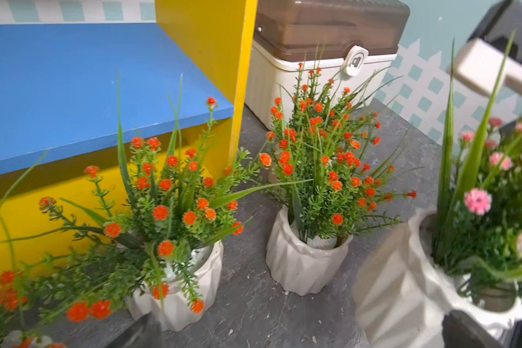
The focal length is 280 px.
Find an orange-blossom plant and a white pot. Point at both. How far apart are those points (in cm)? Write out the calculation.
Orange-blossom plant: at (320, 143), depth ≈ 25.2 cm
White pot: at (303, 266), depth ≈ 29.0 cm
Difference across the image ≈ 11.7 cm
Depth difference = 29.0 - 25.2 = 3.8 cm
Straight-line distance = √(difference across the image² + depth difference²) = √(11.7² + 3.8²) = 12.3 cm
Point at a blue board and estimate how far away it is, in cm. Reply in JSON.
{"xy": [6, 94], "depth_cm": 22.4}
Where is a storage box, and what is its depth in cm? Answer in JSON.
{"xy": [326, 21], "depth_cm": 43.9}
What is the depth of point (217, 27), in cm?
27.6
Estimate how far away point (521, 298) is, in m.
0.172
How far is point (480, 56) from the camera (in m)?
0.166
